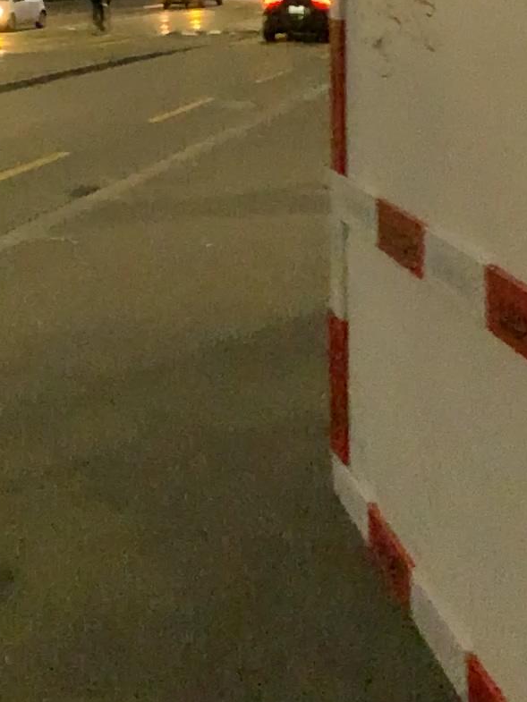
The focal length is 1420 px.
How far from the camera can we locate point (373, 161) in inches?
160

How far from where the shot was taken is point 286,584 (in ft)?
14.0

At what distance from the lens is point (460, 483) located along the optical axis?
3.58 meters

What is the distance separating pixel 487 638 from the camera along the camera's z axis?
135 inches

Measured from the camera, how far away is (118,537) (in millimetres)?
4585

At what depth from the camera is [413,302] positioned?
3.86 metres
